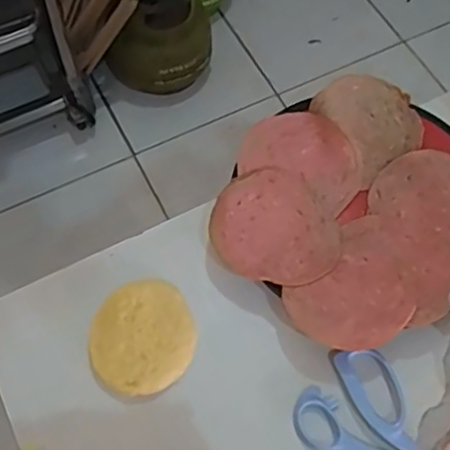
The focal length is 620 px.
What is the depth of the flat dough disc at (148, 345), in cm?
47.1
